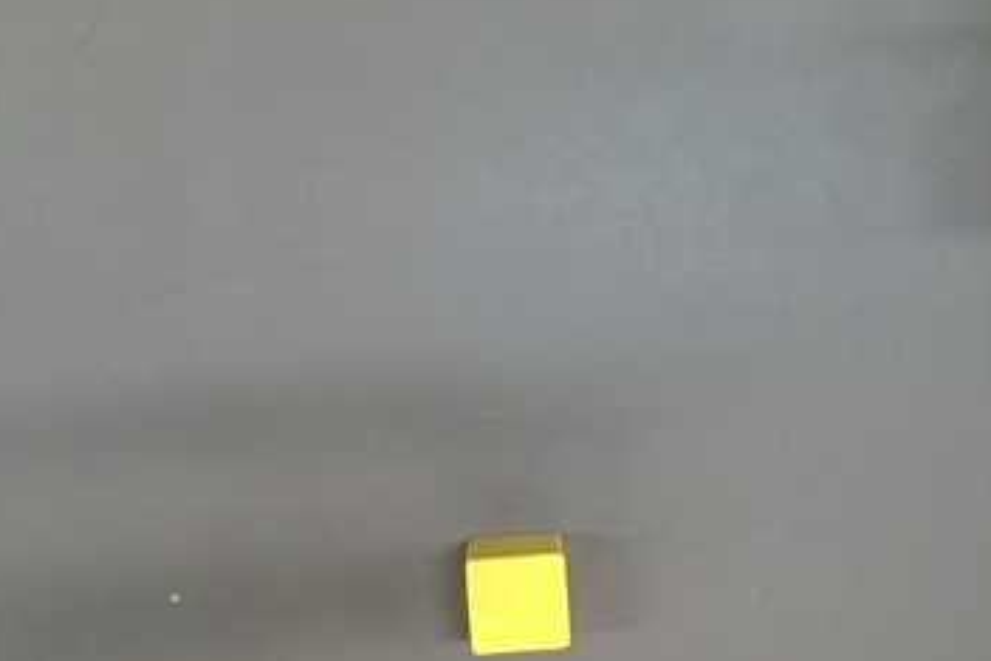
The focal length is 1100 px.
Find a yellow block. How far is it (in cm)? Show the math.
Location: (515, 572)
Endpoints: (513, 538), (521, 650)
Apparent span = √((521 - 513)² + (650 - 538)²) = 112 px
Actual span ≈ 5.7 cm
Distance = focal length × actual span / apparent span = 1100 × 5.7 / 112 = 56.0 cm
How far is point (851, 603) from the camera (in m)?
0.585
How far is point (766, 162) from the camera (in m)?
0.554
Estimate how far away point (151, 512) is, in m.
0.586
